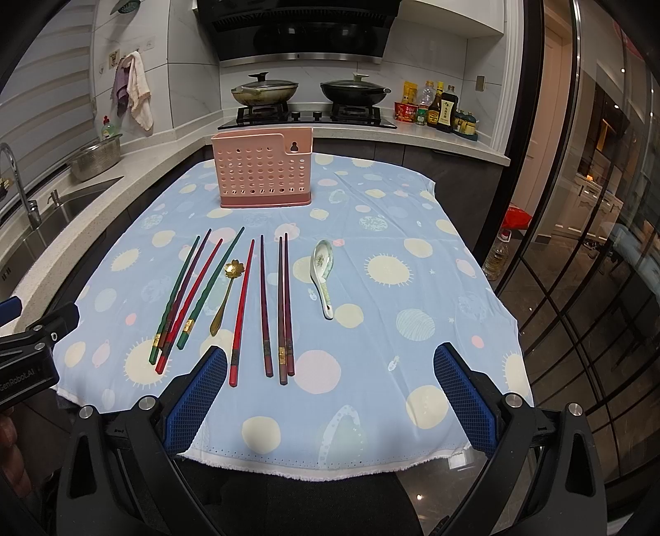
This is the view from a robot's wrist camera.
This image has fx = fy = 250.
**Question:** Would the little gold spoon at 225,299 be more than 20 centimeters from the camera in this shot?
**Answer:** Yep

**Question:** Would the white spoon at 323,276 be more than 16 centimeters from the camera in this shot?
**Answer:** Yep

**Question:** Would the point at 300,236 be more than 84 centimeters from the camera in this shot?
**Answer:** Nope

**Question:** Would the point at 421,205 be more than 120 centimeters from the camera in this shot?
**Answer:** Nope

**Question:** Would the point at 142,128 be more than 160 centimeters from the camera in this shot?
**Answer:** Nope

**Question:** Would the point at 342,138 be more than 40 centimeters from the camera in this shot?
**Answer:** Yep

